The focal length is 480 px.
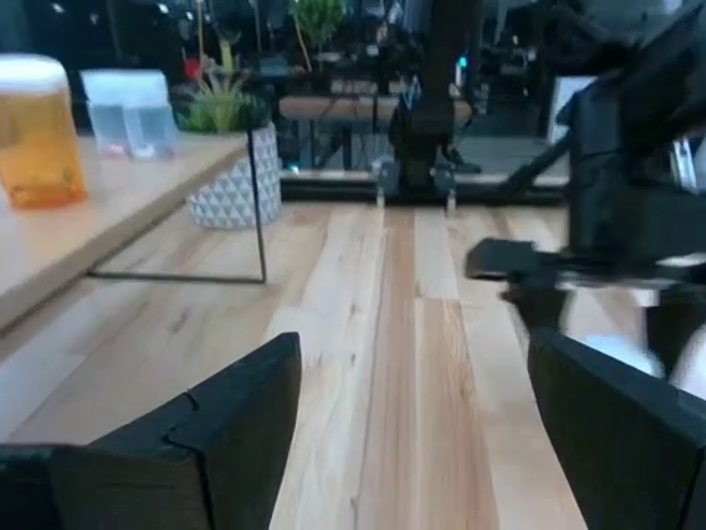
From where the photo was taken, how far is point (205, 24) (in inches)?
133.17

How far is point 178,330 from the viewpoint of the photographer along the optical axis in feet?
1.388

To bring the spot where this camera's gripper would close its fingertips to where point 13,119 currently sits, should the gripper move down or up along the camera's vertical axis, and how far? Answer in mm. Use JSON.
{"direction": "up", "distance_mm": 94}

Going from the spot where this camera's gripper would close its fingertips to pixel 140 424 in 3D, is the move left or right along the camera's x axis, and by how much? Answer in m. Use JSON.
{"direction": "left", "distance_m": 0.043}

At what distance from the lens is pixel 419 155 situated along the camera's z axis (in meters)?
0.711

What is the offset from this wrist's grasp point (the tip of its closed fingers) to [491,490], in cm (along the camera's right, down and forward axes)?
(6.5, 10.9, 15.8)

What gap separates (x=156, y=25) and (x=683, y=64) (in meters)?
3.822

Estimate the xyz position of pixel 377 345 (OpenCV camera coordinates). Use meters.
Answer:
(0.021, 0.067, 0.400)

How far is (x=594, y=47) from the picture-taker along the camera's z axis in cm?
28.0

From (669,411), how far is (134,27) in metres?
4.011

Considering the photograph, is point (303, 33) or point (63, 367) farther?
point (303, 33)

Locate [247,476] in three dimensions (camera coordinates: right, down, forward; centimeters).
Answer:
(-1.6, 3.3, 7.4)

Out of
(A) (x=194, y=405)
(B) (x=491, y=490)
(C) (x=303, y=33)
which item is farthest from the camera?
(C) (x=303, y=33)

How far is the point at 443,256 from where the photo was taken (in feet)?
1.843

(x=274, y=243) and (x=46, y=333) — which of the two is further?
(x=274, y=243)

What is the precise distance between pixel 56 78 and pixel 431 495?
297 mm

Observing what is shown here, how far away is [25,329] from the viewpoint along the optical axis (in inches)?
16.88

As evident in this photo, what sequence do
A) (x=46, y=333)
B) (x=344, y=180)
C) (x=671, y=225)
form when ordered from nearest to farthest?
(x=671, y=225) < (x=46, y=333) < (x=344, y=180)

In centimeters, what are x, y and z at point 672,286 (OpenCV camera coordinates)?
(20.0, 1.3, 28.8)

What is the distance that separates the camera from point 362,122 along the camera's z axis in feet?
6.879

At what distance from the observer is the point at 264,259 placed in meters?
0.512

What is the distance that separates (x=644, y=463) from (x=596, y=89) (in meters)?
0.292

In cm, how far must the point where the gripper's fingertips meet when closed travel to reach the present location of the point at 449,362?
28.1

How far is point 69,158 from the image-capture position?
0.845 ft

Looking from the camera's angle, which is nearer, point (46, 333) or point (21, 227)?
point (21, 227)

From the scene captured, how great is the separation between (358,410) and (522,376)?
5.16 inches

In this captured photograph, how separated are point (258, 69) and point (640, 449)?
134.64 inches
